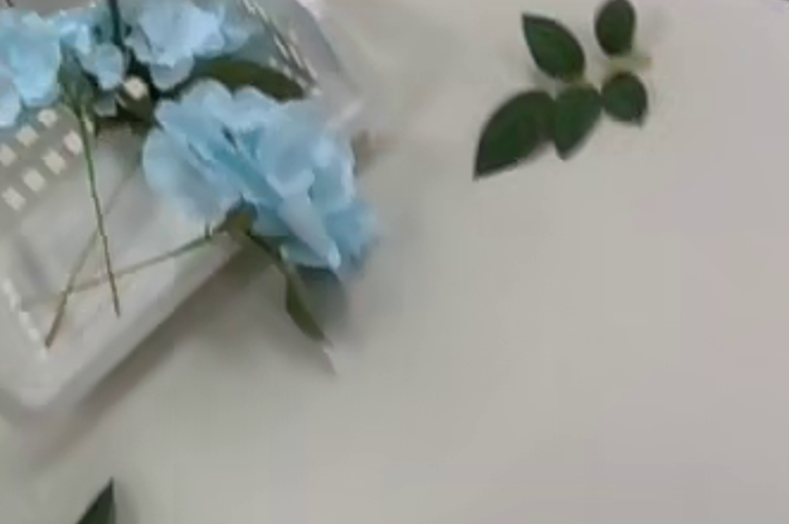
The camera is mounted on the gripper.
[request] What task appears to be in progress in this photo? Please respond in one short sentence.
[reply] The task appears to involve placing artificial flowers in a basket or removing them from it.
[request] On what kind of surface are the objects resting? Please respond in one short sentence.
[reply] The objects are resting on a plain, off-white surface.
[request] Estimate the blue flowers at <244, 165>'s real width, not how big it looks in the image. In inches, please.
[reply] 3.5
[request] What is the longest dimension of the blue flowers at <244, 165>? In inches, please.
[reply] 6.4
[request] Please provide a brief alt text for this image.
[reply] Light blue flowers in a white basket beside green leaves
